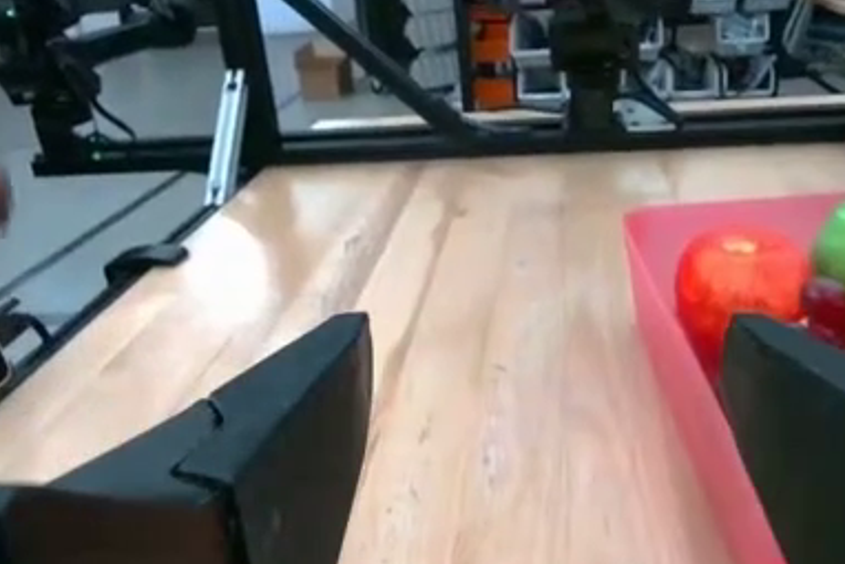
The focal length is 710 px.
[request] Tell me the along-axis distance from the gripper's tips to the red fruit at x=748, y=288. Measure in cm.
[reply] around 21.9 centimeters
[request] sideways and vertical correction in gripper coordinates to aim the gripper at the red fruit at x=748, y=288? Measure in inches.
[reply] 4.8 inches right and 4.0 inches down
